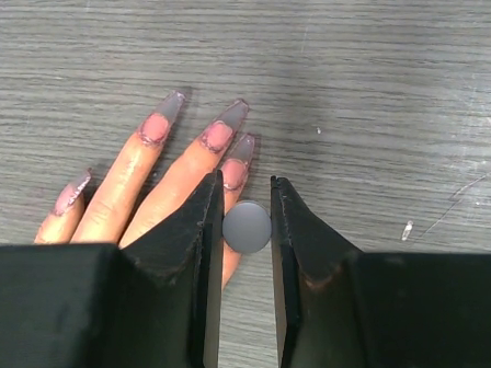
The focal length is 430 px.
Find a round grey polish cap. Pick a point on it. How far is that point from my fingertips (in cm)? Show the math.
Where the fingertips would meet: at (250, 189), depth: about 14.9 cm
Round grey polish cap: at (248, 220), depth: about 11.3 cm
Forward = object depth - fingertip depth = 11.3 - 14.9 = -3.6 cm
Right of the fingertips: about 0.0 cm
Down from the fingertips: about 0.4 cm
Total distance = sqrt(forward^2 + right^2 + down^2) = sqrt((-3.6)^2 + 0.0^2 + 0.4^2) = 3.6 cm
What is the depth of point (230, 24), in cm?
17.2
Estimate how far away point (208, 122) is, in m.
0.181
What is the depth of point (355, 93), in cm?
16.7
